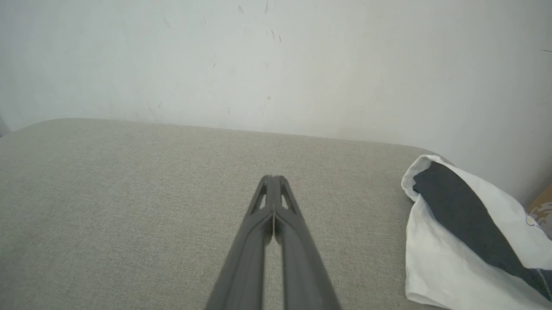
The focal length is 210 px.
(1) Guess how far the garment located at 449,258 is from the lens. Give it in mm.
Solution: Along the camera's viewing axis, the garment located at 449,258 is 222mm out.
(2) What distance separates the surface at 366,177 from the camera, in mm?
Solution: The camera depth at the surface at 366,177 is 363mm.
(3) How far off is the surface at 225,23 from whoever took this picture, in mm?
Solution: The distance between the lens and the surface at 225,23 is 525mm.
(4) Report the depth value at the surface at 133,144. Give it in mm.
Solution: From where the picture was taken, the surface at 133,144 is about 416mm away.
